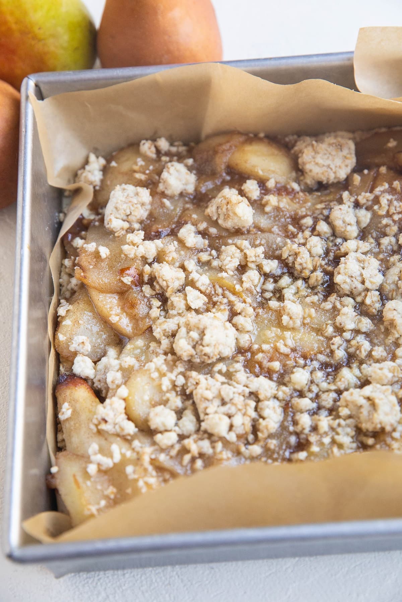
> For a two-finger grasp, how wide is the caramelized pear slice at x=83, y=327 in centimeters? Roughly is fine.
about 3 cm
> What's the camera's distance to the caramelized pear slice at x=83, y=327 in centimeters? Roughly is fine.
about 36 cm
